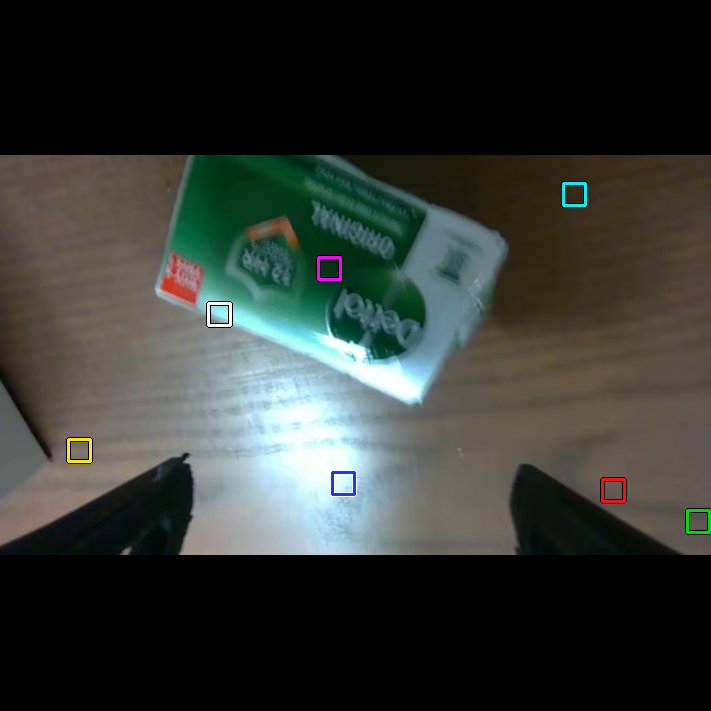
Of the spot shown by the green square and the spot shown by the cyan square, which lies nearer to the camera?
That would be the spot shown by the cyan square.
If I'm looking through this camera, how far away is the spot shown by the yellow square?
The depth is 15.3 centimeters.
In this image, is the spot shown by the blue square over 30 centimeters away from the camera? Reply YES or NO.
NO
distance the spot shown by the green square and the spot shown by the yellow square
27.0 centimeters or so.
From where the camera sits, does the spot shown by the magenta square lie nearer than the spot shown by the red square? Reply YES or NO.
YES
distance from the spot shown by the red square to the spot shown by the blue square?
Roughly 11.7 centimeters.
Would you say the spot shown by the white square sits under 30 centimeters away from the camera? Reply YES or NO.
YES
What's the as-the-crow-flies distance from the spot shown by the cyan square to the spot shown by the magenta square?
I'd say 8.6 centimeters.
